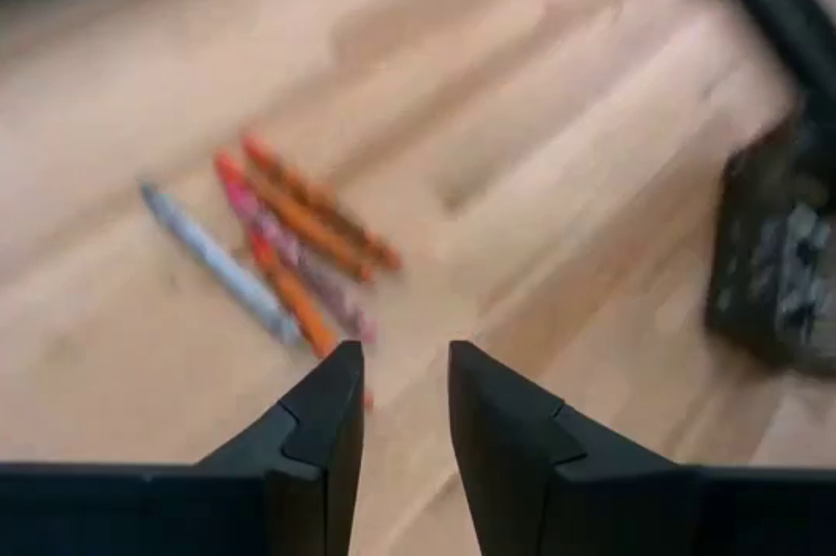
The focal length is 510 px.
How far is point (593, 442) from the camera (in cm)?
6.3
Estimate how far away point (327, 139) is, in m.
0.248
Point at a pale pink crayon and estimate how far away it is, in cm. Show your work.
Pixel: (252, 211)
Endpoints: (224, 182), (374, 338)
Span in the image = sqrt((374 - 224)^2 + (338 - 182)^2) = 216 px
True span ≈ 9.8 cm
Depth = focal length * true span / span in the image = 510 * 9.8 / 216 = 23.1 cm
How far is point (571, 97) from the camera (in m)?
0.312
